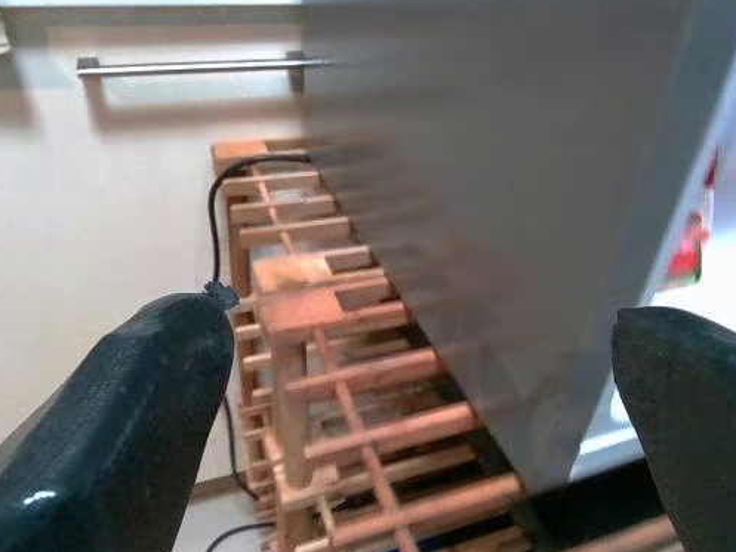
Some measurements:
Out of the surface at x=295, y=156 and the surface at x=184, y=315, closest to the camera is the surface at x=184, y=315.
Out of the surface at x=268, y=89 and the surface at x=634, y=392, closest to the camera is the surface at x=634, y=392.
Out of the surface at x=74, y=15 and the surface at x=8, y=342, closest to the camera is the surface at x=74, y=15.
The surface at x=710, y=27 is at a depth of 15.7 cm.
